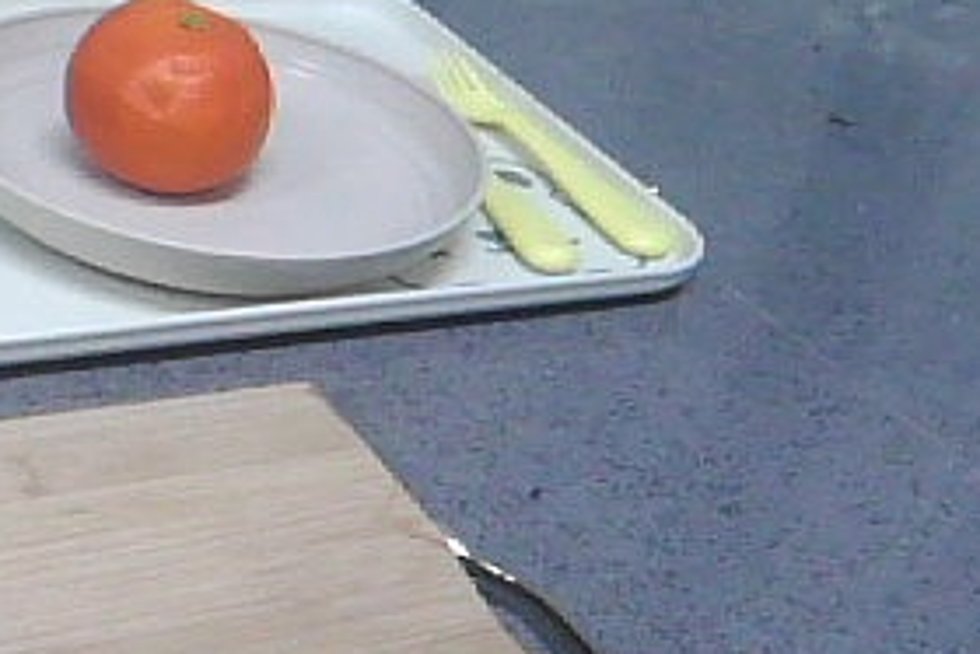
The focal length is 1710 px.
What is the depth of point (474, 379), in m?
0.55
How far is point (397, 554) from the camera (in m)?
0.44
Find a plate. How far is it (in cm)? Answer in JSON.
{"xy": [365, 183], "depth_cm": 64.4}
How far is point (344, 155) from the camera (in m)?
0.66
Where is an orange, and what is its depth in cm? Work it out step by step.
Position in the image: (173, 96)
Edge pixels: (72, 52), (263, 139)
Size in pixels = sqrt((263 - 72)^2 + (139 - 52)^2) = 210 px
Actual size: about 7.0 cm
Depth = focal length * actual size / size in pixels = 1710 * 7.0 / 210 = 57.0 cm
